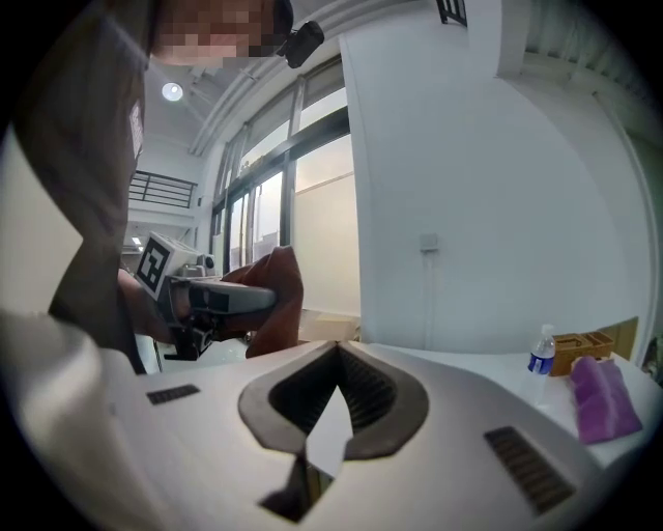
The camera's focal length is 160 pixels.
Input: What's the camera depth reading for the cloth at (287, 296)?
(A) 8.6 centimeters (B) 16.3 centimeters (C) 30.6 centimeters (D) 4.6 centimeters
Output: (B) 16.3 centimeters
Input: What's the depth to the point at (478, 219)?
(A) 55.1 centimeters (B) 38.3 centimeters (C) 114.0 centimeters (D) 79.3 centimeters
Output: (A) 55.1 centimeters
Input: Tell me how far into the scene the point at (296, 196) sits, measured from the camera.
(A) 225.6 centimeters (B) 152.5 centimeters (C) 103.0 centimeters (D) 69.6 centimeters
Output: (B) 152.5 centimeters
Input: Camera distance of the point at (419, 148)?
(A) 67.8 centimeters (B) 218.9 centimeters (C) 37.8 centimeters (D) 121.9 centimeters
Output: (A) 67.8 centimeters
Input: Find the real distance, not the image one, between the point at (471, 188) and the point at (209, 262).
(A) 449.3 centimeters (B) 97.6 centimeters (C) 162.3 centimeters (D) 270.1 centimeters
Output: (B) 97.6 centimeters
Input: what is distance between the point at (419, 148) and the cloth at (287, 296)
(A) 21.8 centimeters (B) 46.2 centimeters (C) 98.0 centimeters
Output: (C) 98.0 centimeters
Input: Please determine how far apart the point at (348, 152) and the point at (296, 196) are.
(A) 30.4 centimeters (B) 6.4 centimeters (C) 14.0 centimeters (D) 66.4 centimeters
Output: (D) 66.4 centimeters
